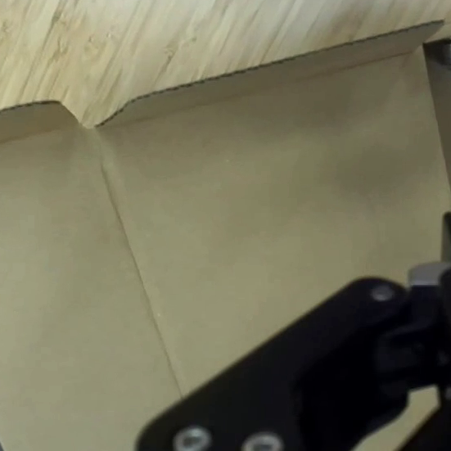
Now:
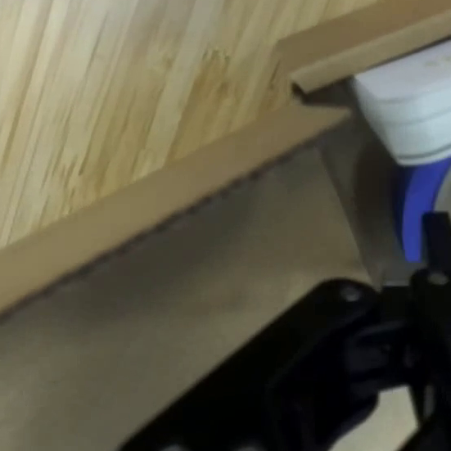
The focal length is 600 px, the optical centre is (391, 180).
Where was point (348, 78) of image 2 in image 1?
[447, 39]
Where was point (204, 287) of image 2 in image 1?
[360, 128]
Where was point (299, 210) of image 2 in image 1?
[413, 102]
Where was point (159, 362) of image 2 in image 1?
[332, 159]
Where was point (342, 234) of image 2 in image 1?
[432, 121]
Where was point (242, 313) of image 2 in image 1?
[375, 148]
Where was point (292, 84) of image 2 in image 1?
[420, 39]
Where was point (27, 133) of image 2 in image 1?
hidden
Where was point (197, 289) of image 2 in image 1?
[357, 127]
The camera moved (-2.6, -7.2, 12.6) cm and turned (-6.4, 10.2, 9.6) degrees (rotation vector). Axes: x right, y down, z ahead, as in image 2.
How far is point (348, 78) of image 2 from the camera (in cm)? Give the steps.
Same point in image 1: (447, 39)
Lens distortion: small
Without the rotation = (447, 39) rotated by (6.4, -10.2, -9.6) degrees = (309, -33)
Parallax in y = -33 - 78 = -111 px
Pixels from centre = -33 - 180 = -213 px
Depth = (focal length * move down - pixels from centre * move ahead) / parallax = (600 * (-7.2) - (-213) * 12.6) / (-111) = (-4320 - (-2683.8)) / (-111) = -1636.2 / (-111) = 14.7 cm
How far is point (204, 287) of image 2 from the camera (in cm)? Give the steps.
Same point in image 1: (360, 128)
Lens distortion: small
Without the rotation = (360, 128) rotated by (6.4, -10.2, -9.6) degrees = (235, 73)
Parallax in y = 73 - 287 = -214 px
Pixels from centre = 73 - 180 = -107 px
Depth = (focal length * move down - pixels from centre * move ahead) / parallax = (600 * (-7.2) - (-107) * 12.6) / (-214) = (-4320 - (-1348.2)) / (-214) = -2971.8 / (-214) = 13.9 cm
